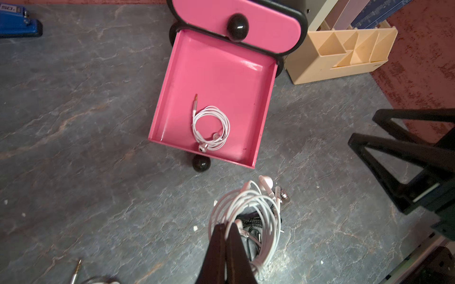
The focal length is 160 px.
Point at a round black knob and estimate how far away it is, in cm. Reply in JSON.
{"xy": [237, 23], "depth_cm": 20.2}
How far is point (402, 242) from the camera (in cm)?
33.9
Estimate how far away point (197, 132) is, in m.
0.272
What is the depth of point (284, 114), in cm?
38.0
